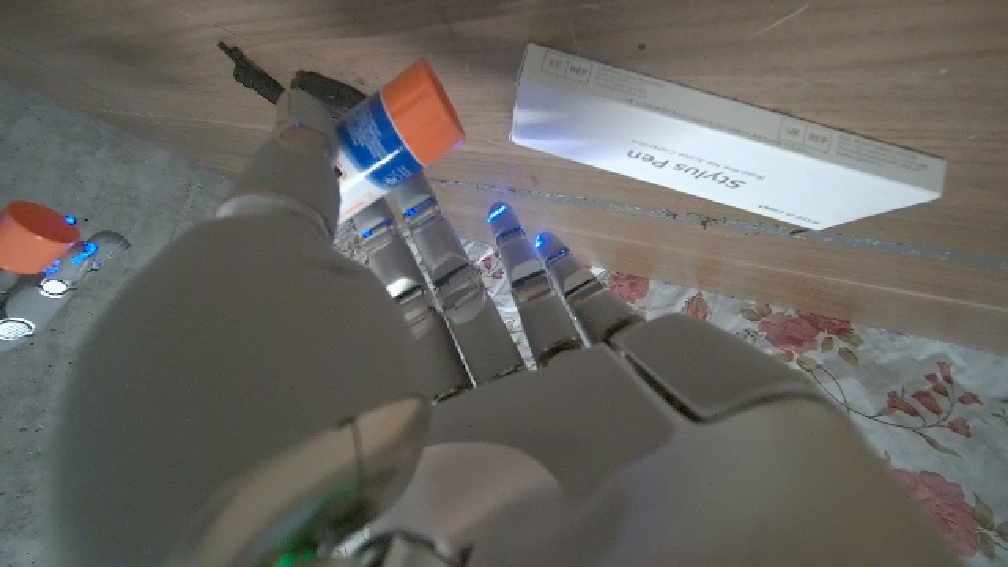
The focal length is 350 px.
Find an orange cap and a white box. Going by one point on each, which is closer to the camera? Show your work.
Orange cap: pixel (418, 104), depth ≈ 11.3 cm
White box: pixel (607, 117), depth ≈ 16.5 cm
Depths: 11.3 < 16.5
Closer: orange cap
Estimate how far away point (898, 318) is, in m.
0.365
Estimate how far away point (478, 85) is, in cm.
19.5
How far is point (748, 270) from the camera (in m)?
0.356
